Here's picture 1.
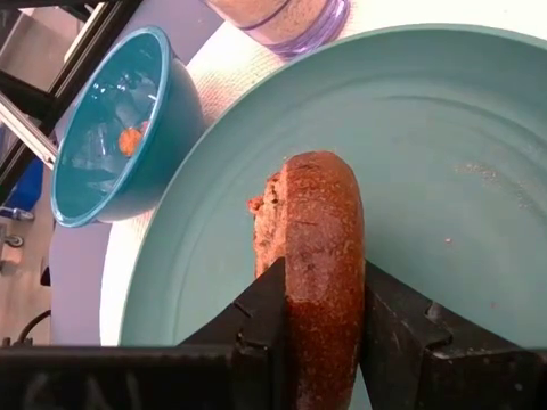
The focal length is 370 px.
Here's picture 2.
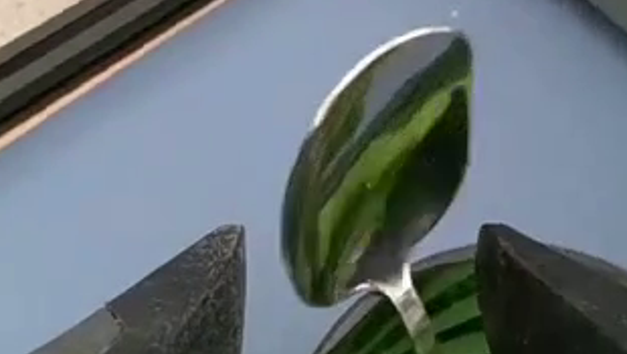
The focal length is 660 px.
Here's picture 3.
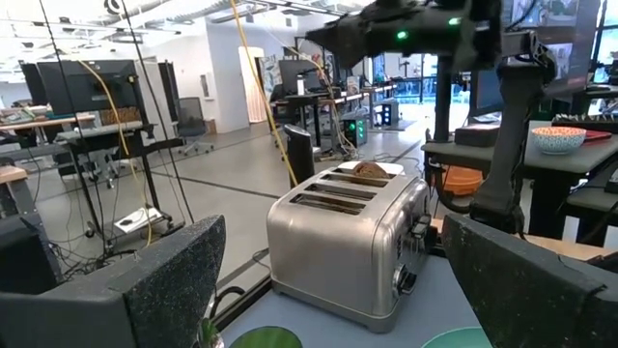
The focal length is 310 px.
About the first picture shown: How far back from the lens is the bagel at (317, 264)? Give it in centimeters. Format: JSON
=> {"value_cm": 8.0}
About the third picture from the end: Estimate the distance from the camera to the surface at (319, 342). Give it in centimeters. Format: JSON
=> {"value_cm": 7.8}
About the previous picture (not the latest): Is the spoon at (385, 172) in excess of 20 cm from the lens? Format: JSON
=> {"value": false}
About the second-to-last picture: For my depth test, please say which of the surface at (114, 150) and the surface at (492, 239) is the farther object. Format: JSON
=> {"value": "surface at (114, 150)"}
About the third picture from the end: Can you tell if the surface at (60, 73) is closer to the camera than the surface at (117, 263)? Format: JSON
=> {"value": false}
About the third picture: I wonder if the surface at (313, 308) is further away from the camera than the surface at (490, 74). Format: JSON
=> {"value": false}
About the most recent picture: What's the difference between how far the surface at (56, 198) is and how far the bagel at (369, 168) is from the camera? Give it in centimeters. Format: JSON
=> {"value_cm": 299.9}
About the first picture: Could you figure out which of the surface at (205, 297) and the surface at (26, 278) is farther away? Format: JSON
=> {"value": "surface at (26, 278)"}
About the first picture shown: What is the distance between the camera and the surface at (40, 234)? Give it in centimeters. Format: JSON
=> {"value_cm": 306.8}
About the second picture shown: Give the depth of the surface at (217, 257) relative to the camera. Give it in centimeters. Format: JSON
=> {"value_cm": 8.9}
